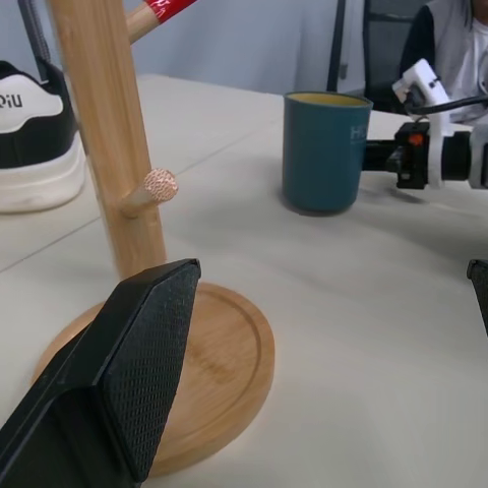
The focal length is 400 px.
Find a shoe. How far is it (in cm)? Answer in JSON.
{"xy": [28, 151], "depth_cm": 34.0}
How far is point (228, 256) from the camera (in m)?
0.320
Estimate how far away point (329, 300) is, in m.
0.284
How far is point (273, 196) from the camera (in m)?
0.413
